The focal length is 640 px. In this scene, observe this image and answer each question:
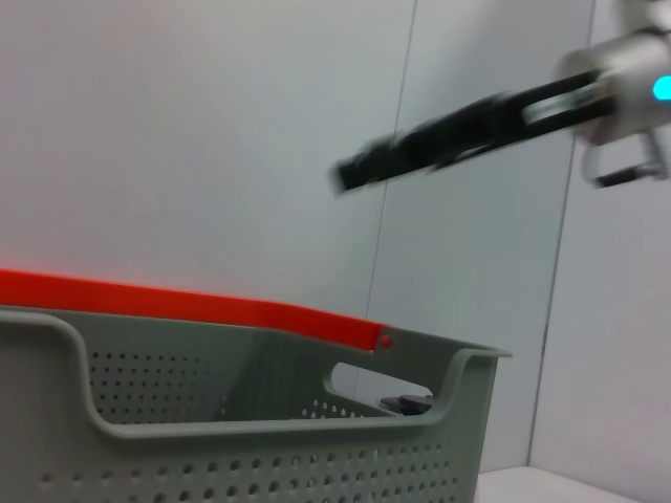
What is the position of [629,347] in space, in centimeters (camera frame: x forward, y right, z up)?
(86.2, 40.2, -12.2)

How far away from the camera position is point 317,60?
596 mm

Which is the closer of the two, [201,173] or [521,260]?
[201,173]

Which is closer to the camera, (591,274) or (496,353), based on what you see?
(496,353)

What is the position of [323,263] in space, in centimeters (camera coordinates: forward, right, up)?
(62.8, -0.5, -0.7)

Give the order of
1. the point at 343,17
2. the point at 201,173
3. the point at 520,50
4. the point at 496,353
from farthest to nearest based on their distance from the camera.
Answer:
the point at 520,50
the point at 343,17
the point at 201,173
the point at 496,353

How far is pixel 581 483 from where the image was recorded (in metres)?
0.875

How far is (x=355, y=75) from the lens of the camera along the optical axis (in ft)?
2.068

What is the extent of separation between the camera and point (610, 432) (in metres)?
0.866

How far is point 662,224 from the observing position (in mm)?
850

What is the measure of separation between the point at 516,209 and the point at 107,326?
1.855 ft

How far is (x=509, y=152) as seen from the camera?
32.30 inches

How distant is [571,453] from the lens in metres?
0.896

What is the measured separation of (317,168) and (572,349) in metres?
0.514

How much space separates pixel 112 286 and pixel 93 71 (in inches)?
6.17

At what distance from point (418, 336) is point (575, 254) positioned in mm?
547

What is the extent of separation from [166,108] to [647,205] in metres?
0.664

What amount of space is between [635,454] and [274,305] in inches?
22.63

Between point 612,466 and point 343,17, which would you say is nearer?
point 343,17

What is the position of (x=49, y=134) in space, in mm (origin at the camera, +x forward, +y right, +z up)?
(448, -194, 85)

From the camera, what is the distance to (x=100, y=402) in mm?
475

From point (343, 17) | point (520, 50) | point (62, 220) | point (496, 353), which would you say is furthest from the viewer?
point (520, 50)

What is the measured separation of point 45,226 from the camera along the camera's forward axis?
0.452 meters
